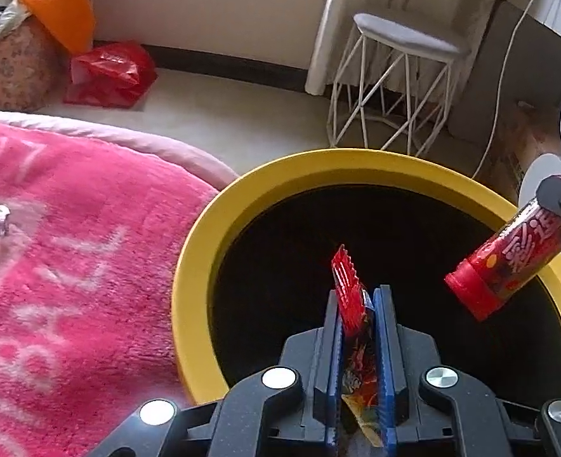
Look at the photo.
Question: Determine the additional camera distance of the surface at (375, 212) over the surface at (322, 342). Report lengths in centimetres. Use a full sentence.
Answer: The depth offset of the surface at (375, 212) relative to the surface at (322, 342) is 20.4 centimetres.

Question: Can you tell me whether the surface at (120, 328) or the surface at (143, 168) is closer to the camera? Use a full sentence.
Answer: Measured from the camera, the closer of the surface at (120, 328) and the surface at (143, 168) is the surface at (120, 328).

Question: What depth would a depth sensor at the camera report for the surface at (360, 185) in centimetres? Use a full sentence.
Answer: The surface at (360, 185) sits 28.9 centimetres from the camera.

